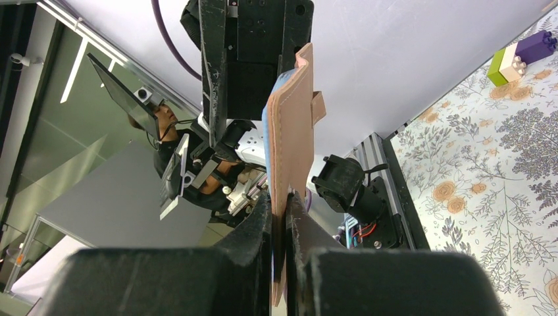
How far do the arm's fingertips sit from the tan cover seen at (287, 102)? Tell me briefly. Looks like 5.6 cm.
